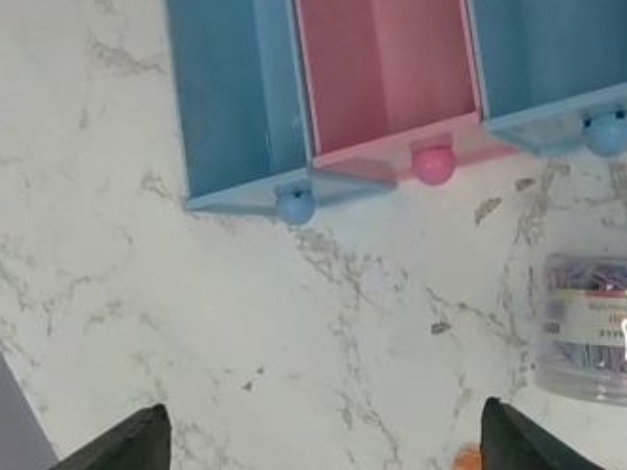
The actual distance between the spot at (17, 284) and the spot at (265, 261) is close to 22.3 centimeters.
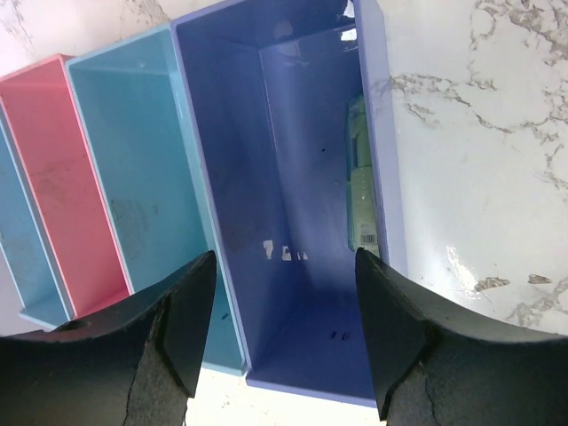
The actual distance between the spot at (345, 253) and the spot at (211, 192) is close to 9.8 centimeters.
